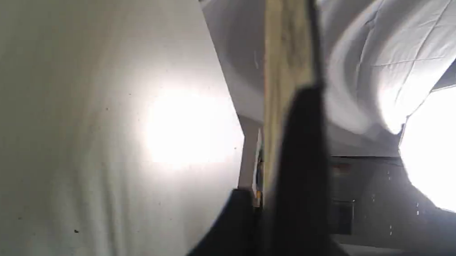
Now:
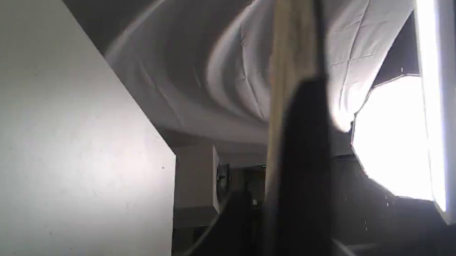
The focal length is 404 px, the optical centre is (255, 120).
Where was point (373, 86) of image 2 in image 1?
[431, 90]
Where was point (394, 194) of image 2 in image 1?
[435, 205]
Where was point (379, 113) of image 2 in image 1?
[433, 119]
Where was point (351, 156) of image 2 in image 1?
[397, 159]
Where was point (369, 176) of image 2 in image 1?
[412, 182]
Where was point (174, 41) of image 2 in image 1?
[241, 19]
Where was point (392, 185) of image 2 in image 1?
[435, 194]
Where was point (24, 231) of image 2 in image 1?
[144, 197]
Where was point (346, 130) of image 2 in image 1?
[396, 132]
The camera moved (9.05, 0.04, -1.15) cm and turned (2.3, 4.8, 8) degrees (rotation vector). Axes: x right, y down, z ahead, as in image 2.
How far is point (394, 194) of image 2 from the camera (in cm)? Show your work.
Same point in image 1: (435, 205)
Lens distortion: small
Without the rotation = (435, 205) rotated by (-2.3, -4.8, -8) degrees = (408, 196)
Shift in x = 408 - 394 = 14 px
Pixels from centre = 408 - 255 = 153 px
Depth = (focal length * move right - pixels from centre * move ahead) / shift = (404 * 9.05 - 153 * (-1.15)) / 14 = (3656.2 - (-175.95)) / 14 = 3832.15 / 14 = 273.7 cm
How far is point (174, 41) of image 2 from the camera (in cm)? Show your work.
Same point in image 1: (241, 19)
Lens distortion: small
Without the rotation = (241, 19) rotated by (-2.3, -4.8, -8) degrees = (194, 41)
Shift in x = 194 - 174 = 20 px
Pixels from centre = 194 - 255 = -61 px
Depth = (focal length * move right - pixels from centre * move ahead) / shift = (404 * 9.05 - (-61) * (-1.15)) / 20 = (3656.2 - 70.15) / 20 = 3586.05 / 20 = 179.3 cm
